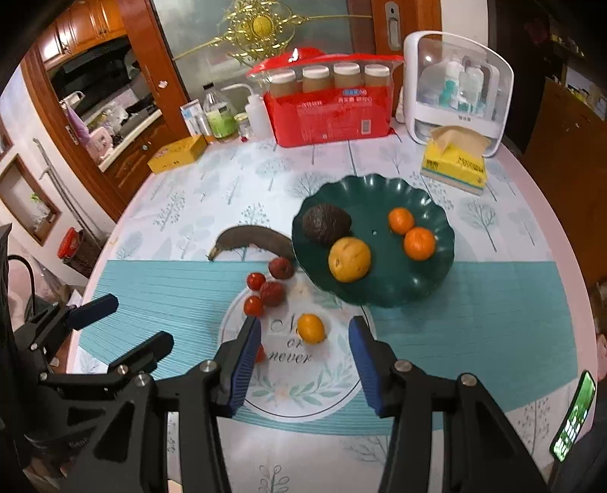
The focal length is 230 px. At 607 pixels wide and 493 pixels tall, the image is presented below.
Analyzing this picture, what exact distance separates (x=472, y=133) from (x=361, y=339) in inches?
17.34

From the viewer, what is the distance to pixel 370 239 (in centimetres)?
33.0

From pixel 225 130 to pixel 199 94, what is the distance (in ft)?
0.650

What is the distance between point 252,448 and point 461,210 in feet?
1.592

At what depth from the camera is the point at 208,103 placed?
1.644 ft

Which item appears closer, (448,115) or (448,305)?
(448,305)

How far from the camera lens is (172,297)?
336mm

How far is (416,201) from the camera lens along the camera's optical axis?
1.123 feet

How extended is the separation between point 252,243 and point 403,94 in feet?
1.701

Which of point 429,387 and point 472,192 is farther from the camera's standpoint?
point 472,192

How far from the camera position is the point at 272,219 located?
1.283ft

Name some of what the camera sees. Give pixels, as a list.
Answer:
- phone [573,415]

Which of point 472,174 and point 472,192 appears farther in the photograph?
point 472,192

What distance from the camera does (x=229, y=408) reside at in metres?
0.061

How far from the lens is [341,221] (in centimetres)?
30.3

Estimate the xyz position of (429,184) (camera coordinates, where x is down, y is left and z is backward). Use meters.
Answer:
(-0.147, -0.241, -0.383)

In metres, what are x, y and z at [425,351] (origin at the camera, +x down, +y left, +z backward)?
(0.110, -0.146, -0.239)

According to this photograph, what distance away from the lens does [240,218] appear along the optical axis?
40.6cm
